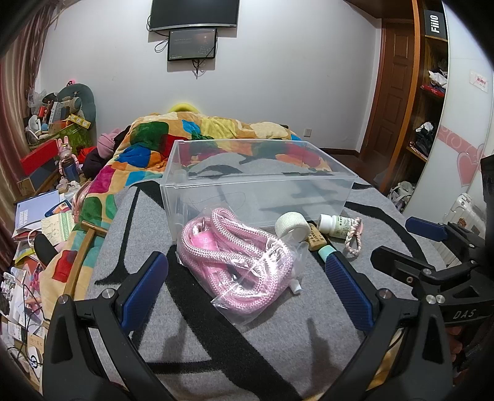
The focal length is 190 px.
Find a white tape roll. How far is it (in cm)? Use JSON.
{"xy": [292, 221], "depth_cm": 20.4}
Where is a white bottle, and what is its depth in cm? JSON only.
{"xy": [335, 226], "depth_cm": 22.4}
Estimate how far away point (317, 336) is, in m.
0.12
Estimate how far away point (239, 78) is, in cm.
145.2
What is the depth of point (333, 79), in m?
1.61
